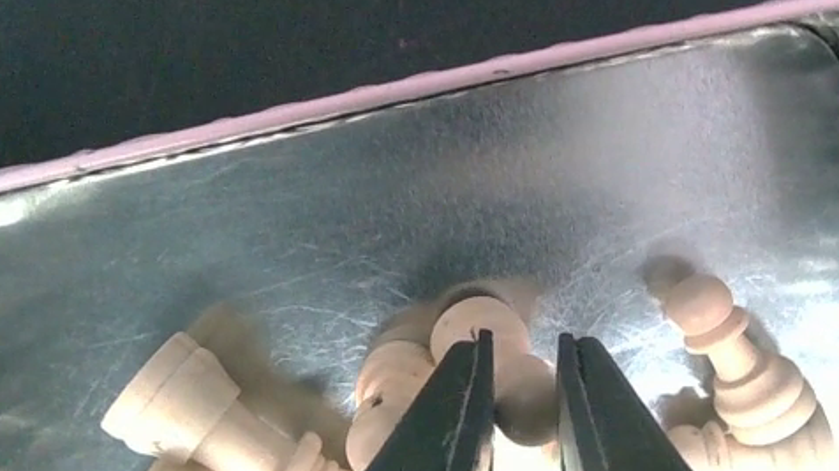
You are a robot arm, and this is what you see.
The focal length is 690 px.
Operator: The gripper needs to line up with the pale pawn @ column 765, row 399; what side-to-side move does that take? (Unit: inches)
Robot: 1.6 in right.
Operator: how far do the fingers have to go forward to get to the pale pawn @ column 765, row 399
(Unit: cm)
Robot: 1.2 cm.
